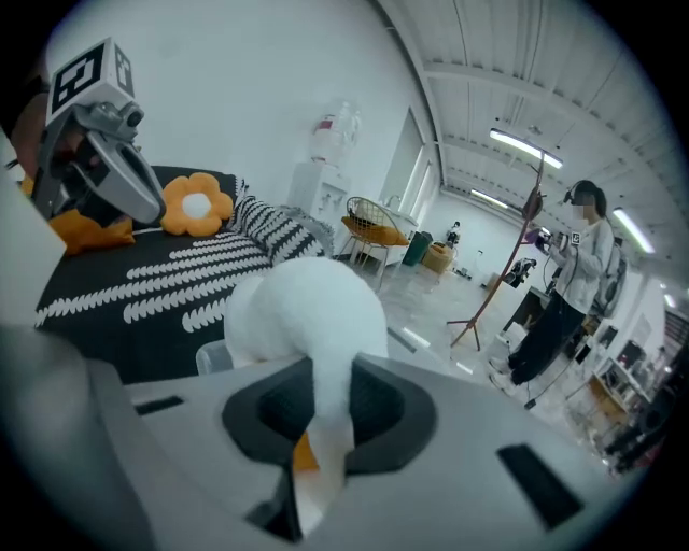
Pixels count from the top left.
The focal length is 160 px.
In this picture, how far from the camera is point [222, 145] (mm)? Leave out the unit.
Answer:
579
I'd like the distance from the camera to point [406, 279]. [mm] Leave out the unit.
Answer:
2222
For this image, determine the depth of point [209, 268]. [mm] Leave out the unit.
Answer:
384
